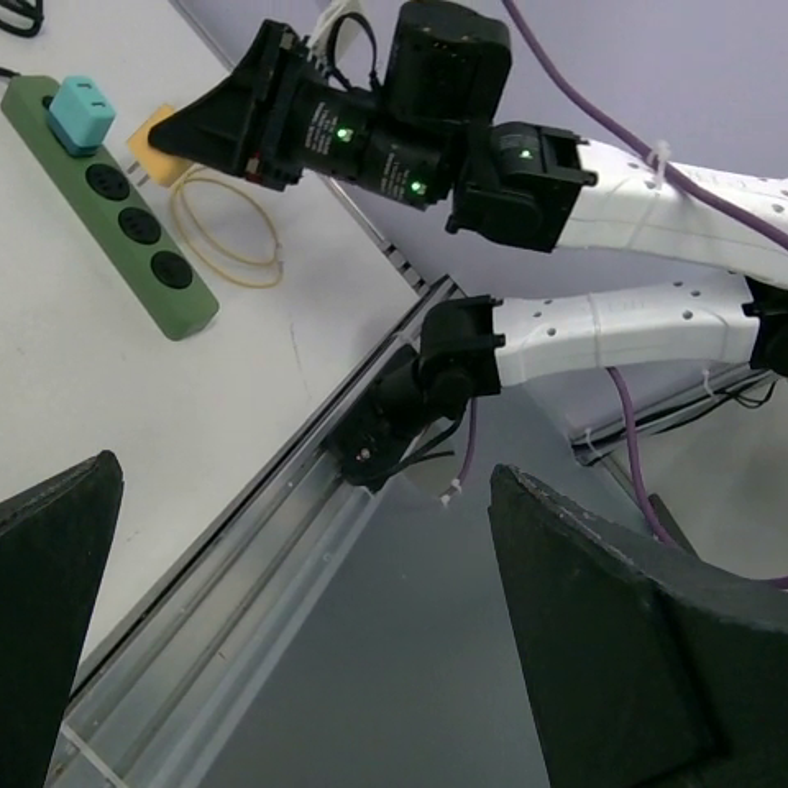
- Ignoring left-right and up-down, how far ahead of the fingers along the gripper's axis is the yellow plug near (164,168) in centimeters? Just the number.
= 34.1
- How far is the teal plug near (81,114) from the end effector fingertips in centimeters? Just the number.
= 44.8
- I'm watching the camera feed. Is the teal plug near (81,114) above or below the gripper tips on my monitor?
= above
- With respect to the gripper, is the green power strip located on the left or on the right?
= left
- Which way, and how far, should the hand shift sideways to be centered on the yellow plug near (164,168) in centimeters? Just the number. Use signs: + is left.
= 11.8
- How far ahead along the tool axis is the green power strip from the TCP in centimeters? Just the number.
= 37.4
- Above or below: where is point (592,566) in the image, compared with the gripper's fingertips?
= below
